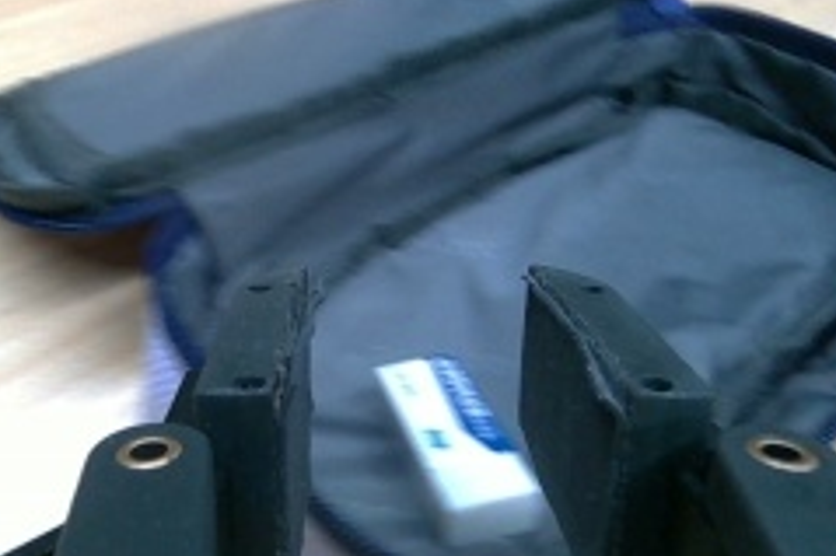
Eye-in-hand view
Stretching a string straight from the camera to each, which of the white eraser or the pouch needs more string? the pouch
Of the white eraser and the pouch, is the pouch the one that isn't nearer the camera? yes
